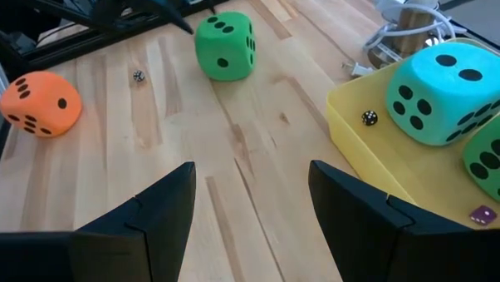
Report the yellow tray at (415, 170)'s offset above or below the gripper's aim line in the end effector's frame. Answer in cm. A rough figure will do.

Move the gripper 9 cm down.

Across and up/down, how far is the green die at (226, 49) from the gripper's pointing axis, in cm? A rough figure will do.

You'd move 2 cm to the left and 3 cm up.

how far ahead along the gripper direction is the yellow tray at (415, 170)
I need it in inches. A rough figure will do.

The yellow tray at (415, 170): 7 in.

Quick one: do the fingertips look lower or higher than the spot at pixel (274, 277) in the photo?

In the photo, the fingertips appear higher than the spot at pixel (274, 277).

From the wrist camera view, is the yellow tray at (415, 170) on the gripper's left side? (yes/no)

No

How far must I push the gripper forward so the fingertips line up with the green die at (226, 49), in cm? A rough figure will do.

Roughly 30 cm ahead of the tips.

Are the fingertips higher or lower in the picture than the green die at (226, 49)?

In the picture, the fingertips appear lower than the green die at (226, 49).

